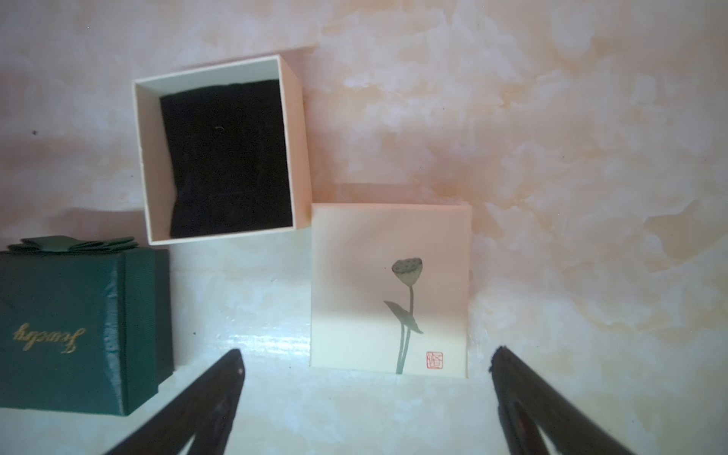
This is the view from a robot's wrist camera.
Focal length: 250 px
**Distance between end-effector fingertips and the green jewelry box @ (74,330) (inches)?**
I estimate 6.5 in.

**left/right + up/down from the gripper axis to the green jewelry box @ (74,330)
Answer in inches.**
Shift 6.2 in left and 1.0 in down.

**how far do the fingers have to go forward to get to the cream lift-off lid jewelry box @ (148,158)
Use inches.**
Still 3.2 in.

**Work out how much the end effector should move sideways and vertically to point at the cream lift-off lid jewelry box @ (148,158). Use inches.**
Approximately 5.0 in left and 2.1 in up.

